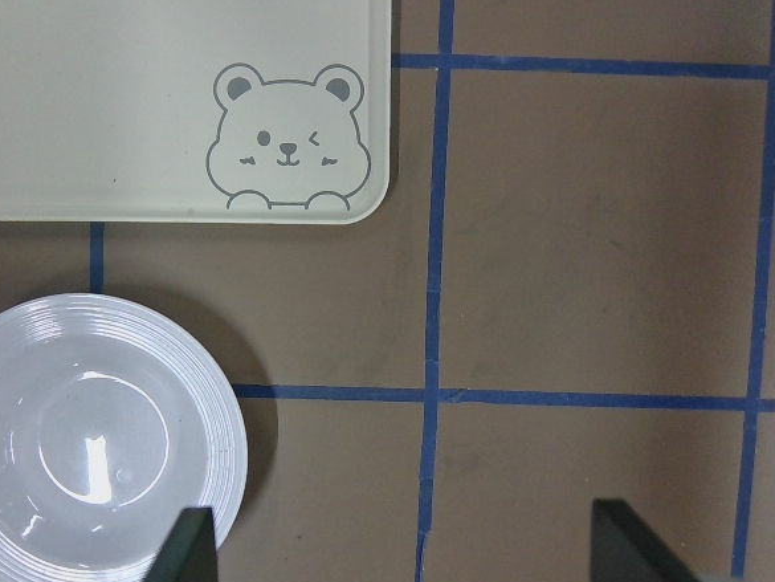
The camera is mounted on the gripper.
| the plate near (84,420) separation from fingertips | 0.36 meters |
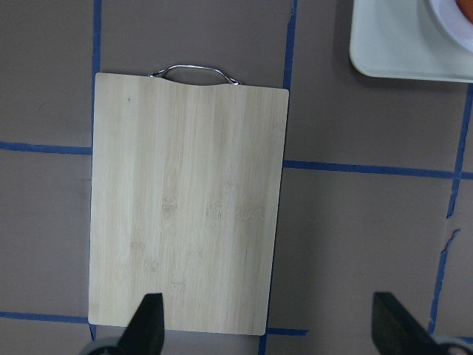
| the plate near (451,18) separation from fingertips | 0.45 meters |
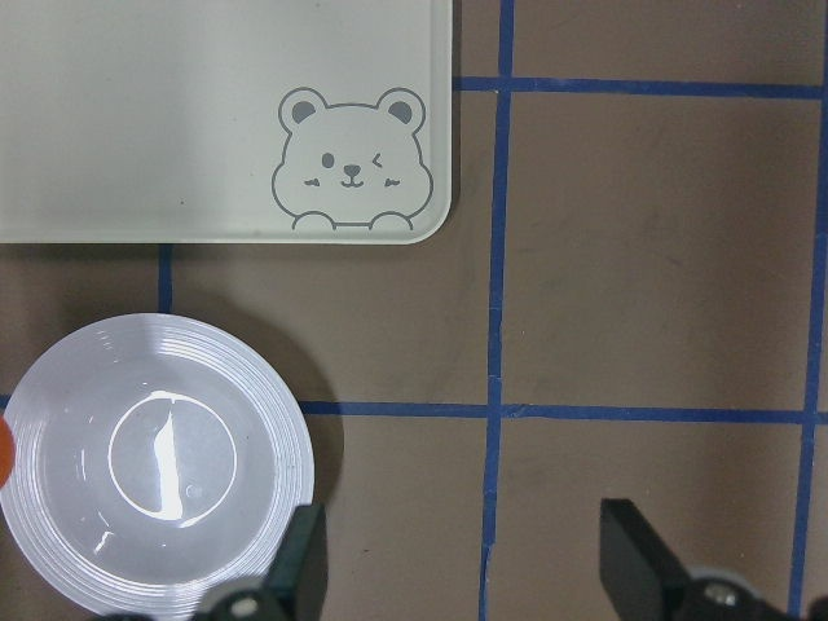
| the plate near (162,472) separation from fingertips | 0.36 meters |
